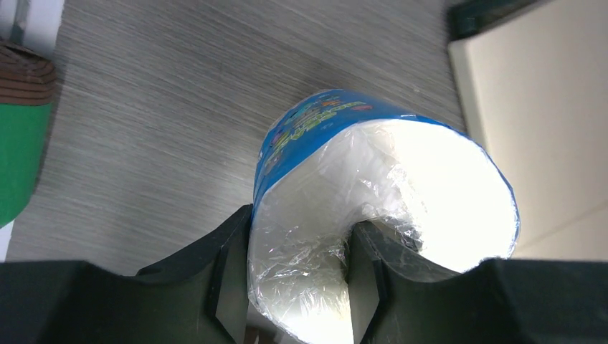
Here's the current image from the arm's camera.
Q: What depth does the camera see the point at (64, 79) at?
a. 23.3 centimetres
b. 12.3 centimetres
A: a
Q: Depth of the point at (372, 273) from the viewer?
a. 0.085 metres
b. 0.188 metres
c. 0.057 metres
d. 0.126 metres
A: a
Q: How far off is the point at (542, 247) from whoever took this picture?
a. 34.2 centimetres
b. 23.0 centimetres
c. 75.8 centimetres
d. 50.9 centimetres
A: a
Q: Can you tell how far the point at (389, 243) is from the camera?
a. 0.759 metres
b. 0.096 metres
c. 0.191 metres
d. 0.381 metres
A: b
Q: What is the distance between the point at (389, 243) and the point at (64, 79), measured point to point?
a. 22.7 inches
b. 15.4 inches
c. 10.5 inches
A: c
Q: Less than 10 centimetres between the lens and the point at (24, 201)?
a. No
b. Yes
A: a
